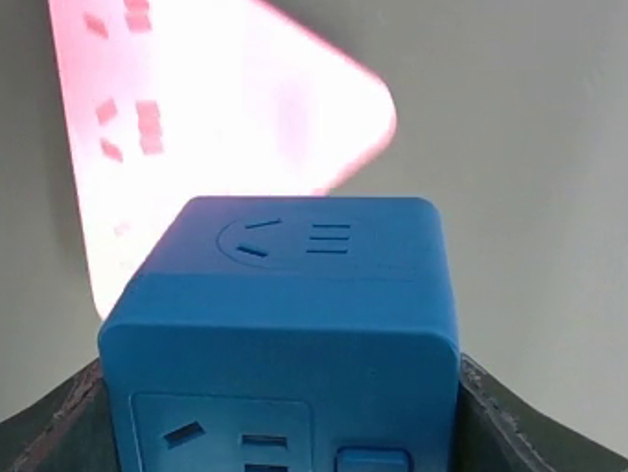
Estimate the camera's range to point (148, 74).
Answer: The camera is 9.6 inches from point (148, 74).
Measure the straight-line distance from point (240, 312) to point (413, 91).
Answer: About 8.7 inches apart.
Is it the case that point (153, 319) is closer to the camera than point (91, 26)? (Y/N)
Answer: Y
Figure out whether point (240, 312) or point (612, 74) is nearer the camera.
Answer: That would be point (240, 312).
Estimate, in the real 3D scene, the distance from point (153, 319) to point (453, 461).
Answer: About 2.3 inches, straight-line.
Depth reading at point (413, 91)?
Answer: About 12.4 inches from the camera.
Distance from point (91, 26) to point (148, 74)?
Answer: roughly 0.9 inches
